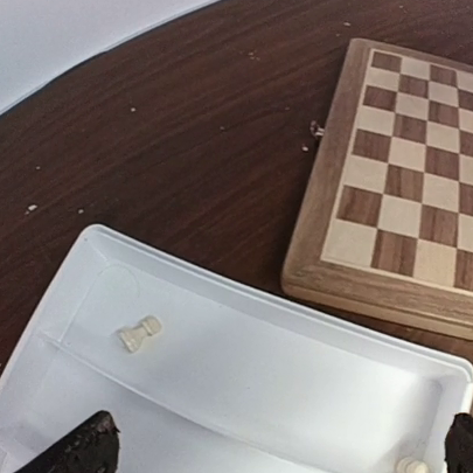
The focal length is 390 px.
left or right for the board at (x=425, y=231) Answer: right
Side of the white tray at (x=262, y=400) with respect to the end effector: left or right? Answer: left
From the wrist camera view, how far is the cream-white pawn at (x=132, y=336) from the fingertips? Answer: about 17.8 cm
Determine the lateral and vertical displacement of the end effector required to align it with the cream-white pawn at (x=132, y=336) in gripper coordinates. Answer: left by 9.9 cm; down by 7.2 cm
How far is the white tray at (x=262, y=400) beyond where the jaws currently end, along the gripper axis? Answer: about 10.6 cm
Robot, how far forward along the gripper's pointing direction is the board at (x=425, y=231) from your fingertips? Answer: about 18.1 cm
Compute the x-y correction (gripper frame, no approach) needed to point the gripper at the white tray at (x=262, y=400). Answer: left by 1.3 cm; down by 10.1 cm
